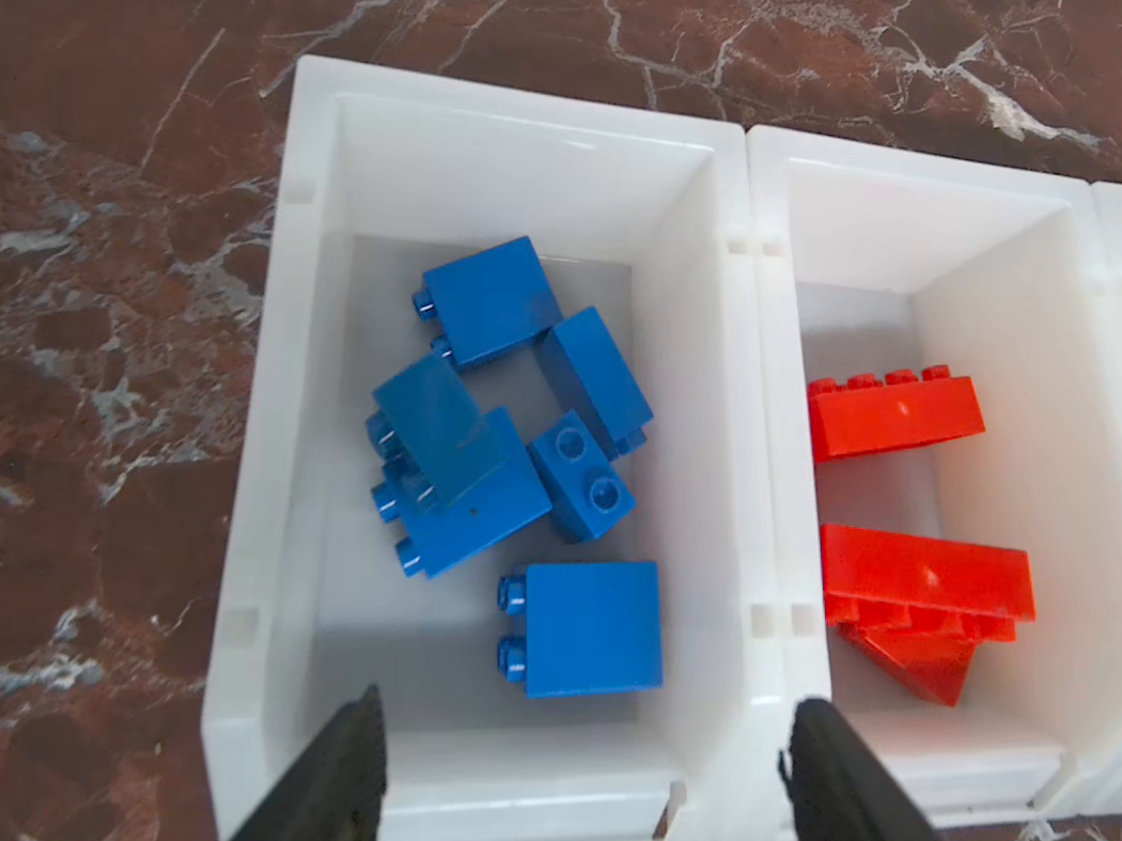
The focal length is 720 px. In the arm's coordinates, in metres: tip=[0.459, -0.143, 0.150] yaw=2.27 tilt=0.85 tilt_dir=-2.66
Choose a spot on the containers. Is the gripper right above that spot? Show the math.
Containers: pixel (752, 214)
Spot straight below the gripper: (472, 675)
Offset right in the image ≈ 0.062 m
Offset up in the image ≈ 0.111 m
Image right, in the arm's axes = (cos(yaw), sin(yaw)) = (cos(2.27), sin(2.27)) = (-0.644, 0.765)
Image up, in the arm's axes = (-sin(yaw), cos(yaw)) = (-0.765, -0.644)
Move = offset right · image right + offset up · image up = 0.062 · (-0.644, 0.765) + 0.111 · (-0.765, -0.644) = (-0.125, -0.024) m
Target = tip + move = (0.459, -0.143) + (-0.125, -0.024) = (0.334, -0.167) m
Distance to move = √((-0.125)² + (-0.024)²) = 0.127 m
Lined up (within 0.02 m)? 0.127 ≥ 0.02, so no
